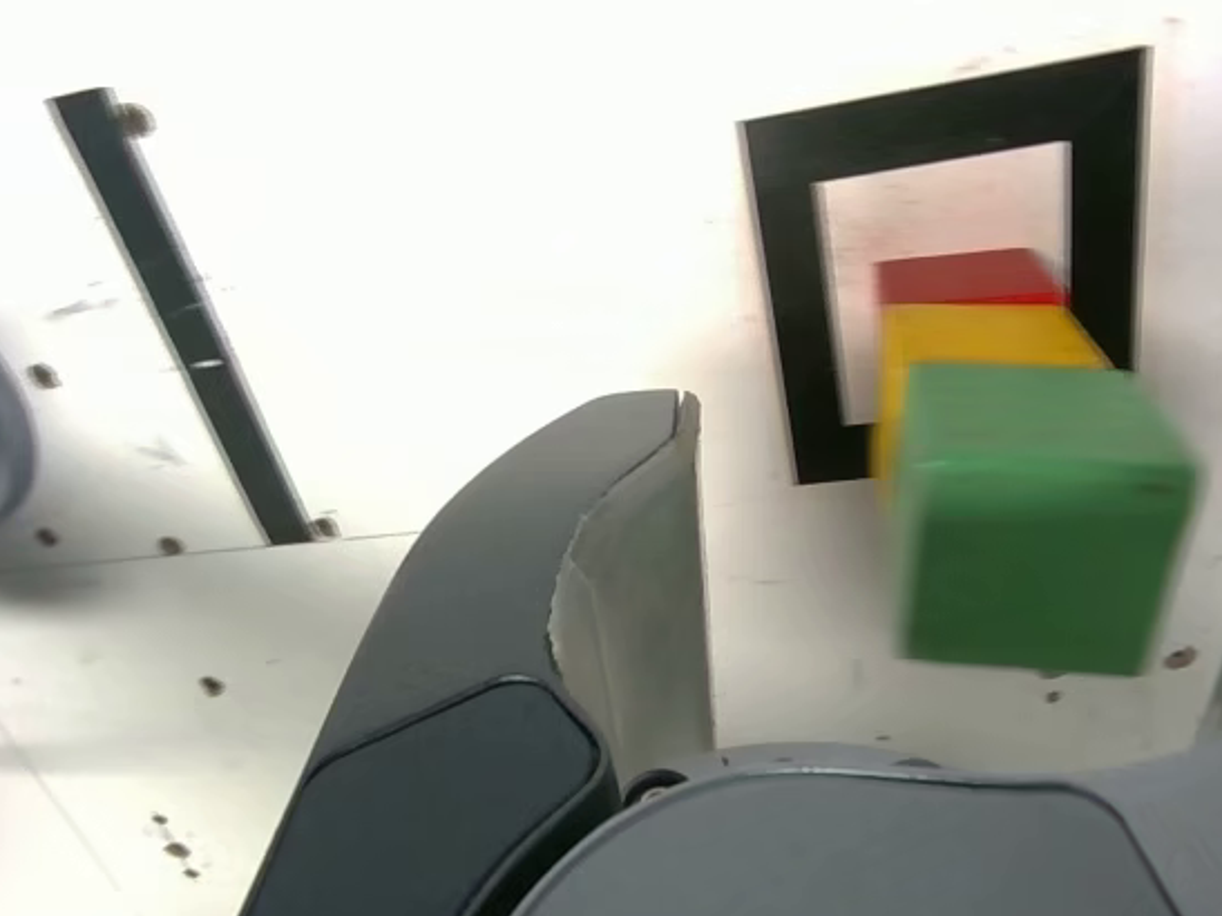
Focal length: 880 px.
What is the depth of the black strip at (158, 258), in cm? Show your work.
Actual size ~ 15.0 cm
Edge pixels: (76, 92), (300, 542)
Apparent size = sqrt((300 - 76)**2 + (542 - 92)**2) = 503 px
Distance from the camera = focal length * actual size / apparent size = 880 * 15.0 / 503 = 26.2 cm
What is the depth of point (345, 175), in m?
0.243
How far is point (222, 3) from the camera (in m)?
0.225
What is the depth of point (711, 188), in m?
0.231
